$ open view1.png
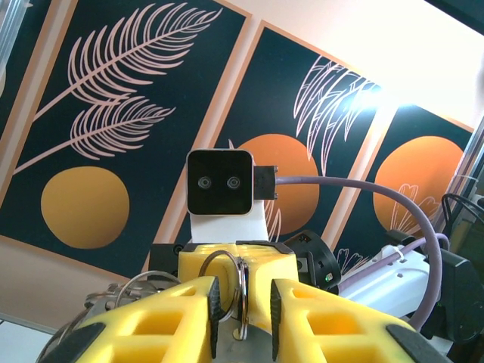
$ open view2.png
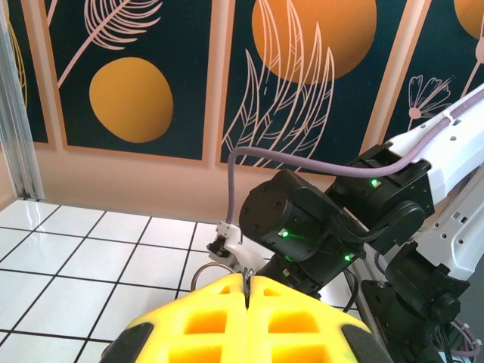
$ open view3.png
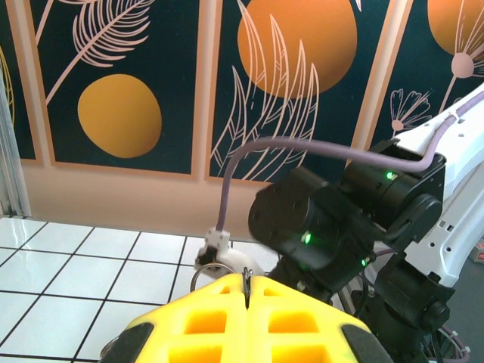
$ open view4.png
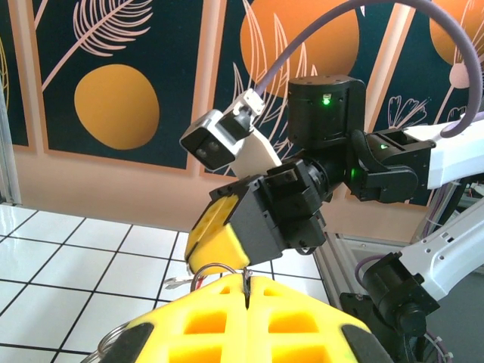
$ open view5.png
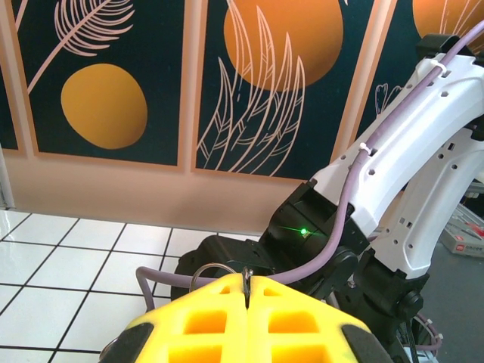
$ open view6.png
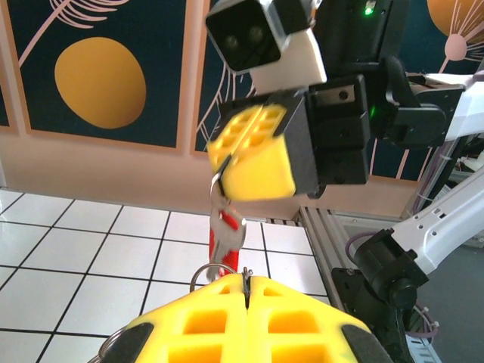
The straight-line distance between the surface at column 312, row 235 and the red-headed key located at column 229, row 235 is 54.0 cm.
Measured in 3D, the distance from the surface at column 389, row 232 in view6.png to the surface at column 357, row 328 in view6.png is 40.7 cm.
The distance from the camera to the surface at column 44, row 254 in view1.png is 62.4 cm.
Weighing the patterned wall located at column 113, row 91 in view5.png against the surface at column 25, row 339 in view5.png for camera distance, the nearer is the surface at column 25, row 339 in view5.png.
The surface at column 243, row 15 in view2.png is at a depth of 55.3 cm.
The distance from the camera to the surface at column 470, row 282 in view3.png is 62.3 cm.
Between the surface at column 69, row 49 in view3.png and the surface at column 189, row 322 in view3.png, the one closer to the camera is the surface at column 189, row 322 in view3.png.
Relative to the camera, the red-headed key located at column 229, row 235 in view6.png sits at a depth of 15.3 cm.
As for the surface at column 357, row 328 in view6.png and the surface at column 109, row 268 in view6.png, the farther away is the surface at column 109, row 268 in view6.png.
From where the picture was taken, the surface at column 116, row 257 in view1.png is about 64.5 cm away.
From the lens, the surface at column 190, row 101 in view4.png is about 62.6 cm away.
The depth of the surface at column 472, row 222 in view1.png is 67.3 cm.
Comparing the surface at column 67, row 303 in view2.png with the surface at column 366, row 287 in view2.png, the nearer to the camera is the surface at column 67, row 303 in view2.png.
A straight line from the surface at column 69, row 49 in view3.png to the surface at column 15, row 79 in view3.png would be 13.4 cm long.
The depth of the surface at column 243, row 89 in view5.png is 62.1 cm.
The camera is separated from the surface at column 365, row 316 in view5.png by 44.0 cm.
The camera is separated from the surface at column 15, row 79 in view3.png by 60.1 cm.
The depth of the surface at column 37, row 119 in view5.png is 63.4 cm.
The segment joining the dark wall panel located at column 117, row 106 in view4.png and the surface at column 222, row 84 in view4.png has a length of 22.7 cm.
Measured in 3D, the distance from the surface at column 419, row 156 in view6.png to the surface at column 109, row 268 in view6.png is 70.9 cm.
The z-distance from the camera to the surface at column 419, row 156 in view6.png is 70.9 cm.
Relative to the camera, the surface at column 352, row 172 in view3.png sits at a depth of 27.5 cm.
